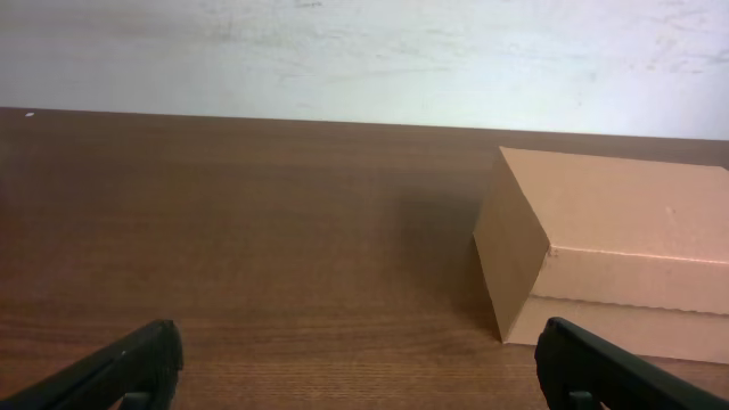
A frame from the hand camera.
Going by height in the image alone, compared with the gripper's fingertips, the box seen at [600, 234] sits higher.
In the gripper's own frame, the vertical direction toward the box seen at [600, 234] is down.
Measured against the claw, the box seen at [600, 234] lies right.
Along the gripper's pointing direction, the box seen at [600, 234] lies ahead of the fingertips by 13 centimeters.
